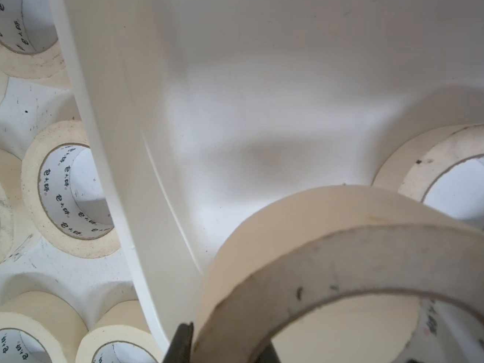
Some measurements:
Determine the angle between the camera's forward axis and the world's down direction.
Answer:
10 deg
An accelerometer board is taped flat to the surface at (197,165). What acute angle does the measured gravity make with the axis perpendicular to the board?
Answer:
0 deg
